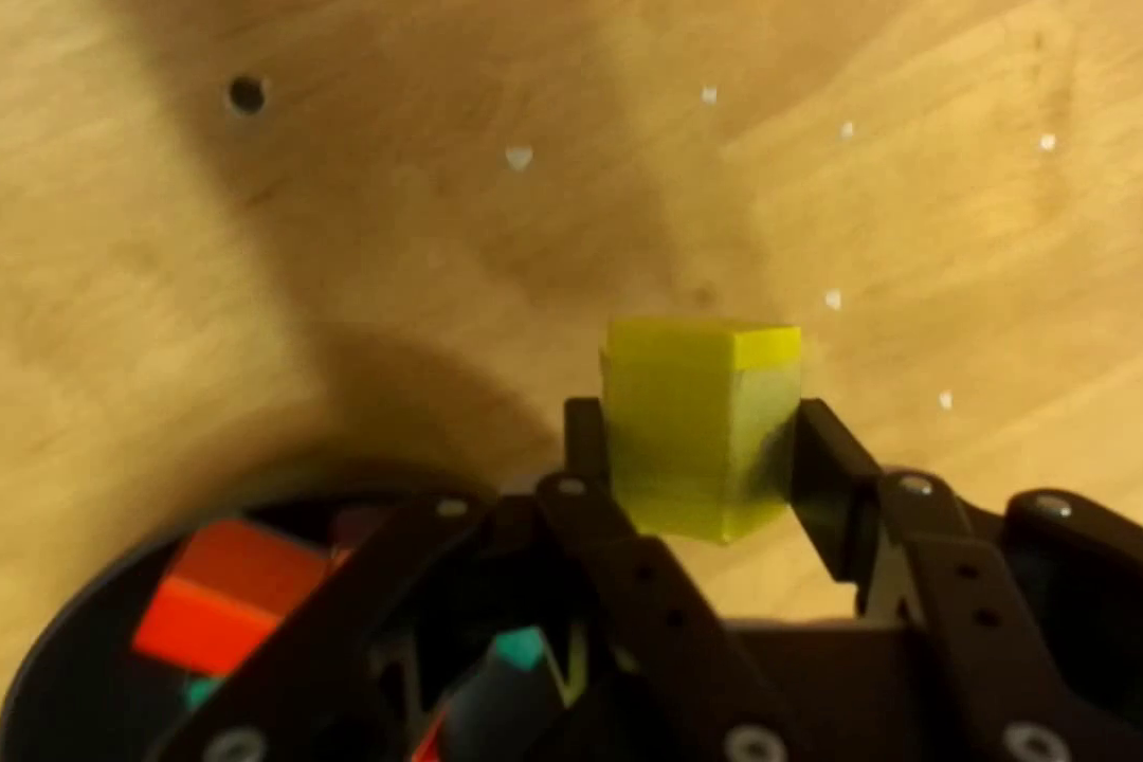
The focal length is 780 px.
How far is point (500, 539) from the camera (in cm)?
11.9
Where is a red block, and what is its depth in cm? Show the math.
Location: (241, 575)
Opposite edges: (195, 671), (268, 529)
Size in the image = √((268 − 195)² + (671 − 529)²) = 160 px
True size ≈ 4.3 cm
Depth = focal length × true size ÷ size in the image = 780 × 4.3 ÷ 160 = 21.0 cm
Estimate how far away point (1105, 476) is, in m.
0.337
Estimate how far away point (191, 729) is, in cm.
7.8
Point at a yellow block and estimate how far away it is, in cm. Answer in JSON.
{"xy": [697, 374], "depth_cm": 15.1}
